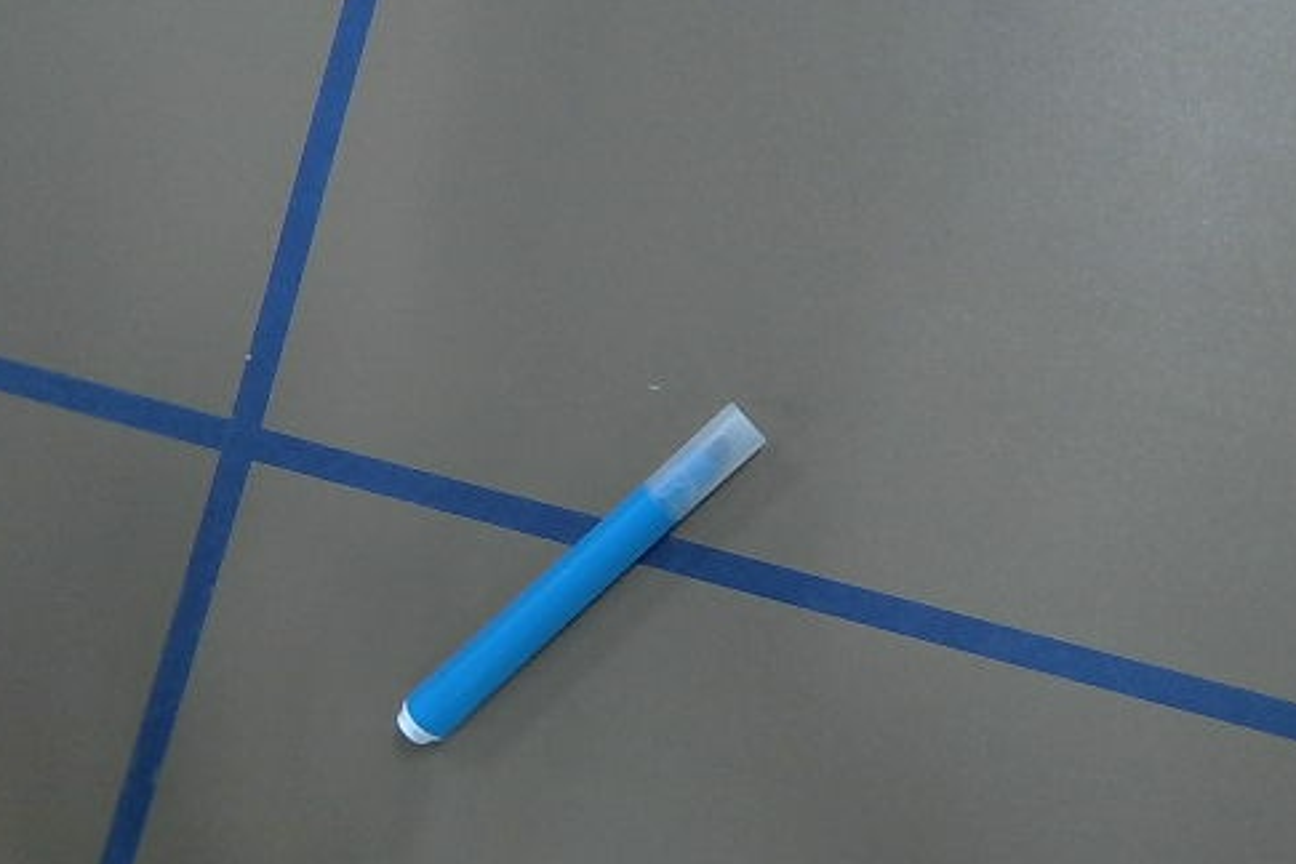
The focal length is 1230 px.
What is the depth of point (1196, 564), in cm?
34.9
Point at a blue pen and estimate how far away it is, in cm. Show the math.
Position in the image: (726, 444)
Opposite edges: (405, 737), (748, 420)
Span in the image = √((748 - 405)² + (737 - 420)²) = 467 px
Physical span ≈ 13.2 cm
Depth = focal length · physical span / span in the image = 1230 · 13.2 / 467 = 34.8 cm
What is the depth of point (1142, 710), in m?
0.35
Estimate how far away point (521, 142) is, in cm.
37.5
